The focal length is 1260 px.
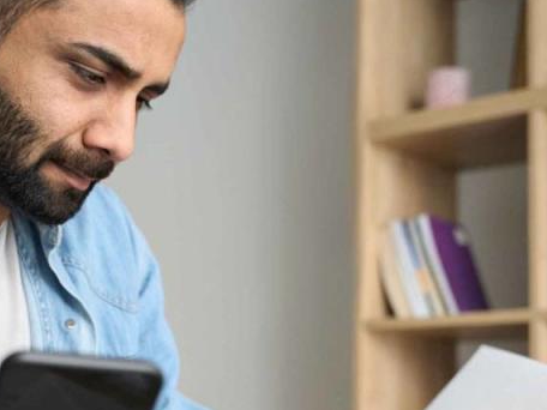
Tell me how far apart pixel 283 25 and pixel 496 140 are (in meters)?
0.76

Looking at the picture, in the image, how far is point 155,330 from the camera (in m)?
1.68

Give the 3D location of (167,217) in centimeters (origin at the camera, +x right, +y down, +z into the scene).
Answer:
(-27, 3, 316)

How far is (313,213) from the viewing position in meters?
2.89

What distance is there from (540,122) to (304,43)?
89cm

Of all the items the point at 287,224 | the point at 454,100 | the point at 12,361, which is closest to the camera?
the point at 12,361

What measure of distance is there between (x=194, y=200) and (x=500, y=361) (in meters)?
1.83

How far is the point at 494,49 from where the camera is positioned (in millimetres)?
2716

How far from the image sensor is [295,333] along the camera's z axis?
2.88 meters

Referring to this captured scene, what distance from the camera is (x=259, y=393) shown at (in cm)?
292

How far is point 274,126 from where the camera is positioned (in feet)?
9.79

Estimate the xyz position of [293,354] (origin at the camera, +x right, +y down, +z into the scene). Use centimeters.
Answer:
(4, 34, 288)

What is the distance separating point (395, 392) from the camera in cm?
242

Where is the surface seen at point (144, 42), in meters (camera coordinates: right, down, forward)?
(-0.15, -0.19, 1.44)

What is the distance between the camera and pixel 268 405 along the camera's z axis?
290 centimetres

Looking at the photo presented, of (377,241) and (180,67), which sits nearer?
(377,241)

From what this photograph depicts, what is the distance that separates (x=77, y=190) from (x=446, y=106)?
1.05m

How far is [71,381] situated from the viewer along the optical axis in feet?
2.47

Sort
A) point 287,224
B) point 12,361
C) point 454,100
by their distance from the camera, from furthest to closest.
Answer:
point 287,224 → point 454,100 → point 12,361

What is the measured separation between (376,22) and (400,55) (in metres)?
0.10

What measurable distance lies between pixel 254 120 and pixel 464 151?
665 millimetres

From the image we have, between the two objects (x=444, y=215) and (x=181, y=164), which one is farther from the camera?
(x=181, y=164)
